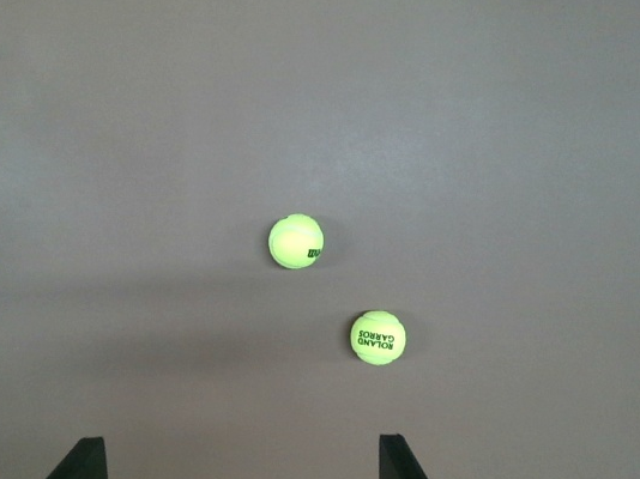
Is it an upward or downward move in the gripper's image to point at the ball seen at <296, 237>?
Shift up.

Give the lateral move that would center the gripper on the ball seen at <296, 237>.
Probably 0.042m right.

The ball seen at <296, 237> is how far from the camera?
It's 0.555m away.

